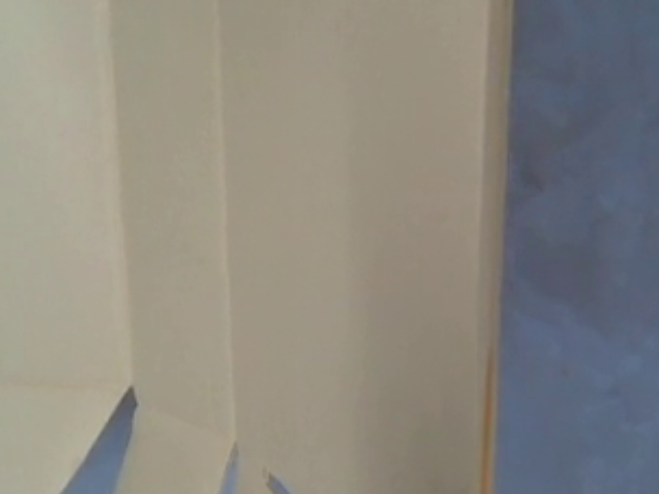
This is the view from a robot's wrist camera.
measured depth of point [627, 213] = 31.5cm
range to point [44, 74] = 23.7cm
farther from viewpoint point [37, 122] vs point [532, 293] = point [532, 293]
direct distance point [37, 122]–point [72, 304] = 4.9cm
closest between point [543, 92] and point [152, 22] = point [152, 22]
